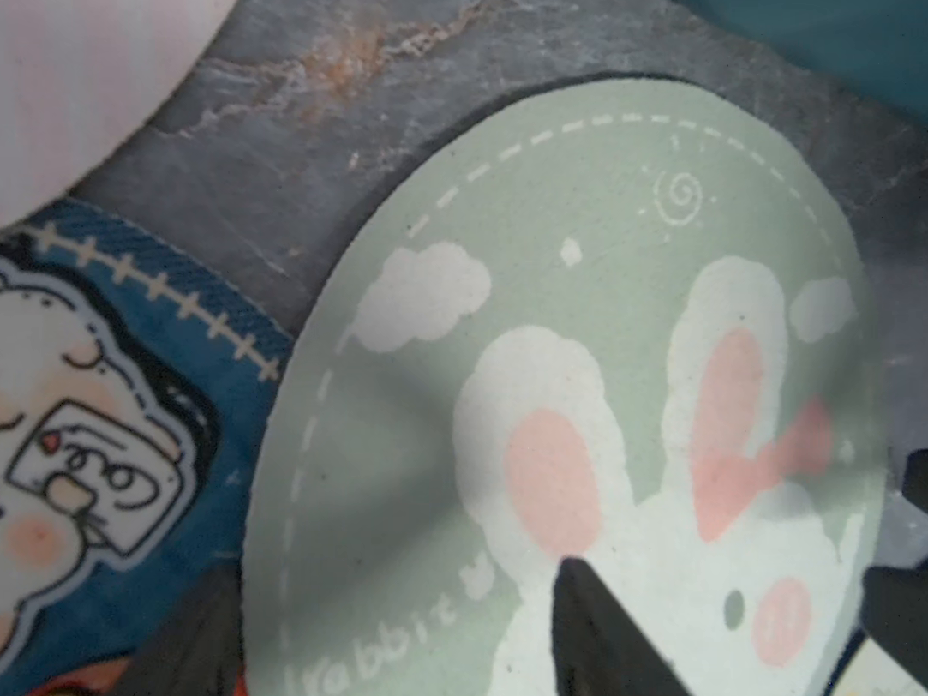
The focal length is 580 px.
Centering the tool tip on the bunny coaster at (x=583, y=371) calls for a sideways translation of 4.4 cm right.
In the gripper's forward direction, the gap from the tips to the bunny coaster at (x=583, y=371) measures 3.9 cm.
